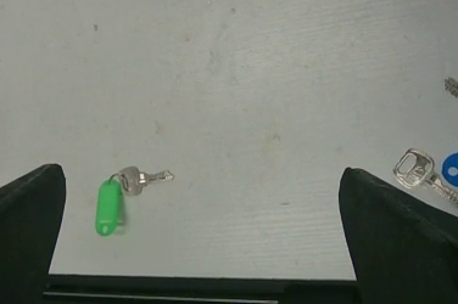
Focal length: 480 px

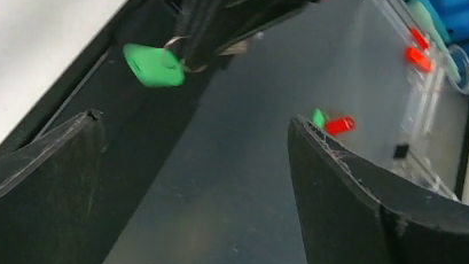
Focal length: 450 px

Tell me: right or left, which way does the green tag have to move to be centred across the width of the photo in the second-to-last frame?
right
